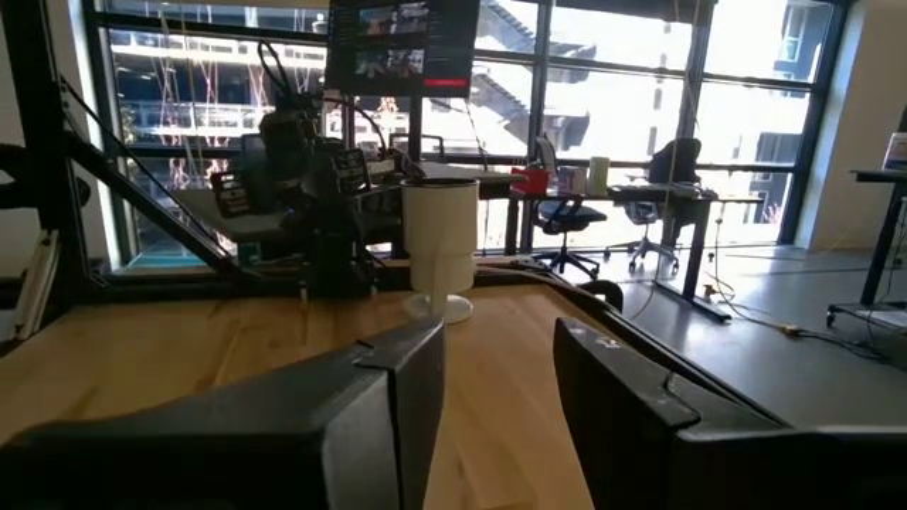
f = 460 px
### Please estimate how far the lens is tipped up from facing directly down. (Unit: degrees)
73

